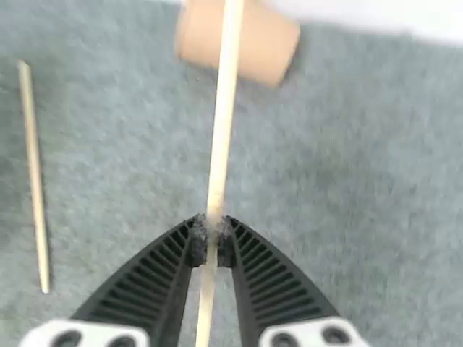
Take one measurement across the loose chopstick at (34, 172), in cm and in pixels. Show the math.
Physical size ~ 19.3 cm
Opposite edges: (23, 61), (47, 293)
Apparent size = sqrt((47 - 23)**2 + (293 - 61)**2) = 233 px
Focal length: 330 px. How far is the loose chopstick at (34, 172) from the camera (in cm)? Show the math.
Depth = focal length * physical size / apparent size = 330 * 19.3 / 233 = 27.3 cm
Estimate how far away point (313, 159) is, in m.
0.269
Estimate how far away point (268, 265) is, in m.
0.105
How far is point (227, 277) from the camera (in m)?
0.249
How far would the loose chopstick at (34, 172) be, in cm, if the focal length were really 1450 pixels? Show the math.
Depth = focal length * physical size / apparent size = 1450 * 19.3 / 233 = 120.1 cm
